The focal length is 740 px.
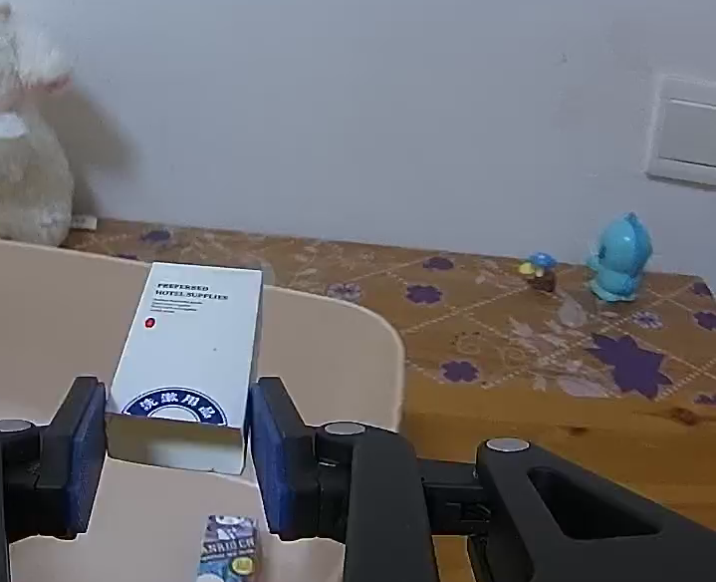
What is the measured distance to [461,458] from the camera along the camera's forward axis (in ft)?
1.431

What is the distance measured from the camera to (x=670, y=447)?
450 mm

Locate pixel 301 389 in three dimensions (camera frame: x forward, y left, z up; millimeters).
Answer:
(365, 27, -48)

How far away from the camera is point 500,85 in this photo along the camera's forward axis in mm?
601

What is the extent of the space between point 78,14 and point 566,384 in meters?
0.502

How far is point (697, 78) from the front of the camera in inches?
22.93

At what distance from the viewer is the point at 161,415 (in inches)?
5.27

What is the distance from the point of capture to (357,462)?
0.306ft

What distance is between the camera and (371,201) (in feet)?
2.160

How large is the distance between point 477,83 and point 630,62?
0.450 ft

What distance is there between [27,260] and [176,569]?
17.9cm

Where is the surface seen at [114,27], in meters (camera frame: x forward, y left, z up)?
(0.593, 0.207, 0.230)

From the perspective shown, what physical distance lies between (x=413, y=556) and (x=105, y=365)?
0.342 metres

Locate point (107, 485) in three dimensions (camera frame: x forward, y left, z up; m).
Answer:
(0.377, 0.131, -0.108)

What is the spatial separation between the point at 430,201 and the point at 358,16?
17.3 cm

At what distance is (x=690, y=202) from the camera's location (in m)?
0.637

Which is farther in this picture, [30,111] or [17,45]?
[30,111]

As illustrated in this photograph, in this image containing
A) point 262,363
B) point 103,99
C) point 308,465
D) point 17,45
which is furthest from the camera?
point 103,99

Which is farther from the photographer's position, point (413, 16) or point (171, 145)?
point (171, 145)

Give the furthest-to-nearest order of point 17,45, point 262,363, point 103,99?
point 103,99, point 17,45, point 262,363

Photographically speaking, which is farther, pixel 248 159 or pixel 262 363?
pixel 248 159

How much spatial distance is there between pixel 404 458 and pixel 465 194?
22.51 inches

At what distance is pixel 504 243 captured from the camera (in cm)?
66.8
